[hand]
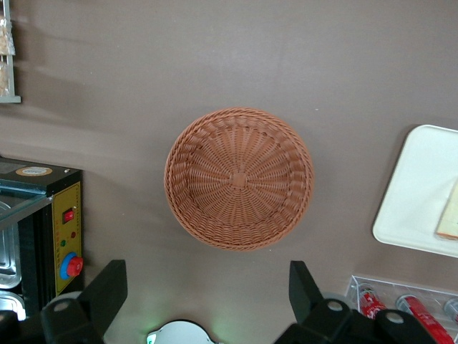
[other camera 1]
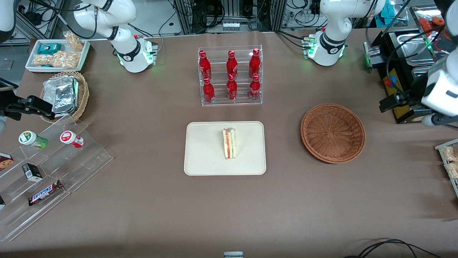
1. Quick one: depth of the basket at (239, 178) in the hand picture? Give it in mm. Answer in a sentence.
From where the picture was taken, the basket at (239, 178) in the hand picture is about 584 millimetres away.
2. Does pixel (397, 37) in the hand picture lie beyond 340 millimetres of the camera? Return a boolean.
True
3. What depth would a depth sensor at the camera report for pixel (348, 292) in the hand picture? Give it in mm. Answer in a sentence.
The distance between the lens and pixel (348, 292) in the hand picture is 659 millimetres.
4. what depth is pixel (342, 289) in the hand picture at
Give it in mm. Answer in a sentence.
The camera is separated from pixel (342, 289) in the hand picture by 659 millimetres.
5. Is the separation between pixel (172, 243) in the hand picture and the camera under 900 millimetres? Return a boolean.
True
